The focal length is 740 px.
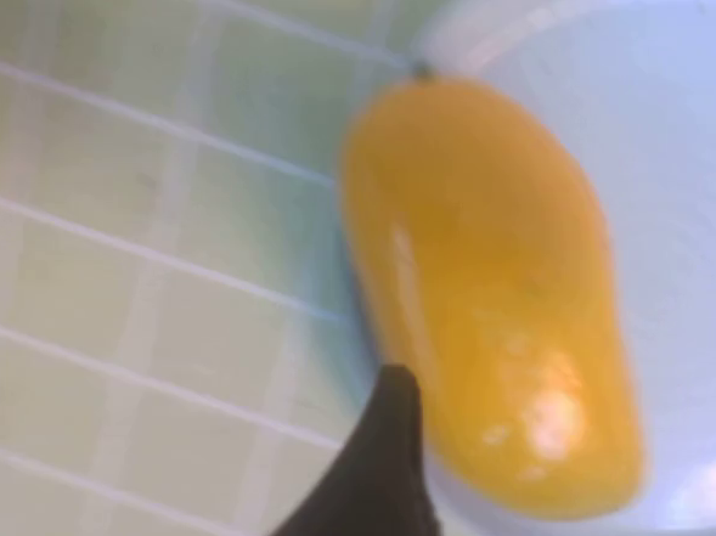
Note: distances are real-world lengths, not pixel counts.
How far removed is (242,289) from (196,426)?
0.050m

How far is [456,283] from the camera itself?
0.181m

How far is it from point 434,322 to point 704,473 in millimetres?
116

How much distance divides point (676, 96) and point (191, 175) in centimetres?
15.6

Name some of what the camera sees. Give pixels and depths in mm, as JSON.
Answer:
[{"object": "mango", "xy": [494, 294], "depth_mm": 180}]

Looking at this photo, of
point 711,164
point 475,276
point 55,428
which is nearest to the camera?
point 475,276

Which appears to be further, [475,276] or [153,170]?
[153,170]

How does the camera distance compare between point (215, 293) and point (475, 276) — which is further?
point (215, 293)

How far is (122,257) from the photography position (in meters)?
0.250

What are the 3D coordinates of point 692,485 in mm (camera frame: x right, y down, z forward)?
(106, 69, 233)

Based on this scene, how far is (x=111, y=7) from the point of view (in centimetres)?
24.3

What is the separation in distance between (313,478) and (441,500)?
0.044 meters

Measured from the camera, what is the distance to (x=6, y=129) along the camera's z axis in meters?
0.250

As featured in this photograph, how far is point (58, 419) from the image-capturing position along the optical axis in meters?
0.256

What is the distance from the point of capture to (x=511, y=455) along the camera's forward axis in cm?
18.1

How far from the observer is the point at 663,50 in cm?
23.0

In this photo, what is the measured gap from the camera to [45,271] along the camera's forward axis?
25.2 cm

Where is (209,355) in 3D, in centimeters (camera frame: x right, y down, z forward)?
(-5.0, 3.0, 25.0)
